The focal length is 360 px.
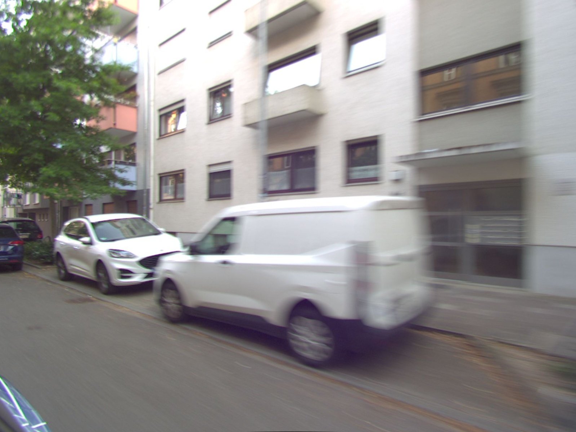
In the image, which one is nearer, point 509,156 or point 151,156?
point 509,156

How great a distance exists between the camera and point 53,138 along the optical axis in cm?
1159

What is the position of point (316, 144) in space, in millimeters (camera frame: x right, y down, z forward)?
(794, -1920, 9885)

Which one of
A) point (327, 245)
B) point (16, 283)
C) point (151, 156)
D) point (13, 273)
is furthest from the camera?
point (151, 156)

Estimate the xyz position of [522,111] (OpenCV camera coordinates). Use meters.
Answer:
(4.41, -1.92, 6.66)

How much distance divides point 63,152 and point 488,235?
44.5 ft

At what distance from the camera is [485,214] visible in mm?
6895

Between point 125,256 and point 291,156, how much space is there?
534 centimetres

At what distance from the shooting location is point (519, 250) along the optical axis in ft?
21.9

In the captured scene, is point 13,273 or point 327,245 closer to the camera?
point 327,245

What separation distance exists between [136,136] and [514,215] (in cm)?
1579

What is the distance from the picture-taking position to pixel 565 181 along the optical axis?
611 cm

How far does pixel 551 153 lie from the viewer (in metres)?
6.26

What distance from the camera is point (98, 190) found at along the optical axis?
41.6 feet

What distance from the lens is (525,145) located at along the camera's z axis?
6.34 m

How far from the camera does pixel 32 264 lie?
12.2m

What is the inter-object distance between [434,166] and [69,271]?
931 centimetres

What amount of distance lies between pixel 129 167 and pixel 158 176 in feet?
6.43

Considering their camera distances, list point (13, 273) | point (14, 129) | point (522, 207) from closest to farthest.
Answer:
point (522, 207)
point (13, 273)
point (14, 129)

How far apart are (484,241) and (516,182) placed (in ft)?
4.02

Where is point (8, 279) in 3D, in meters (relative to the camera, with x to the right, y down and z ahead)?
(-7.22, 1.58, 9.42)

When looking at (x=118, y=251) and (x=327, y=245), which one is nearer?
(x=327, y=245)

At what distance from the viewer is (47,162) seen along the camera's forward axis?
13.3m
